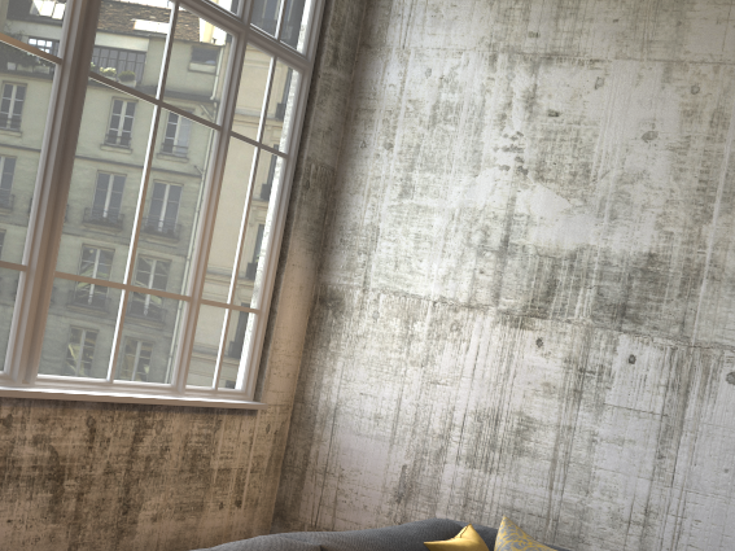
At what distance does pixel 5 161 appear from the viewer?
559cm

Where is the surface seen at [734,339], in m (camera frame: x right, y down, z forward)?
(2.14, 0.37, 6.68)

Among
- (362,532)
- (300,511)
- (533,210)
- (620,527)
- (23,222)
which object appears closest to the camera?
(362,532)

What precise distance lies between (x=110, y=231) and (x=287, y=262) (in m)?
1.68

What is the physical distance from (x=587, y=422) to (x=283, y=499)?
227 cm

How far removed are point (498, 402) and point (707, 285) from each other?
1477 millimetres

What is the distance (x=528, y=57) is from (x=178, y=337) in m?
2.86

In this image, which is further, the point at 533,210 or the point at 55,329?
the point at 533,210

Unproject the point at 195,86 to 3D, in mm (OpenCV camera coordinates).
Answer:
(-994, -1083, 6764)

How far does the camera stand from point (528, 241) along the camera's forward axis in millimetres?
7360

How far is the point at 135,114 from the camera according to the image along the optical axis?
635cm

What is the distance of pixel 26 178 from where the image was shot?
18.8 ft

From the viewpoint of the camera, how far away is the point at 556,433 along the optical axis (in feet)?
23.3

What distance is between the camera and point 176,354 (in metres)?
6.93

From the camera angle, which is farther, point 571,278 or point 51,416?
point 571,278

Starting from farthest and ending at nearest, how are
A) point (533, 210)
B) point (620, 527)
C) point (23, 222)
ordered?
point (533, 210), point (620, 527), point (23, 222)

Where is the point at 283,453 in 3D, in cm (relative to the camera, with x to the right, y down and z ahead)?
(-59, 125, 800)

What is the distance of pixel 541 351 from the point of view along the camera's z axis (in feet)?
23.7

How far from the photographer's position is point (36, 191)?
579 centimetres

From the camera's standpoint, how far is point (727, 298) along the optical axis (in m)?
6.73

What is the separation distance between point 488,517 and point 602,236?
1.91m

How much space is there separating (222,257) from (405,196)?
54.1 inches

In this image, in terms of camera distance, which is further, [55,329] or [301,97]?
[301,97]
